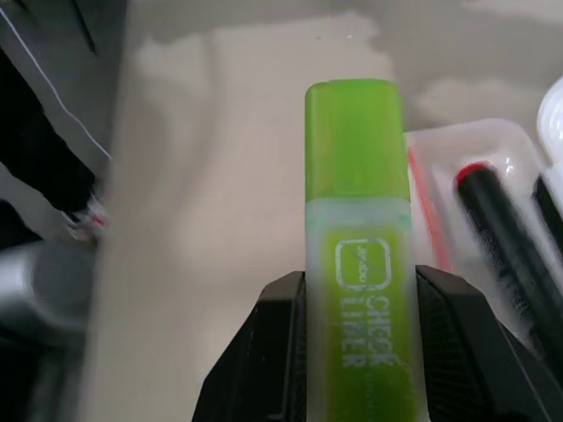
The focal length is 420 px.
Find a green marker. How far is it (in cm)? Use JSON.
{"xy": [354, 301], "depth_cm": 8.4}
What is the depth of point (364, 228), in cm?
8.8
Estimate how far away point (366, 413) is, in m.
0.078
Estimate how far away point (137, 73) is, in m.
0.256
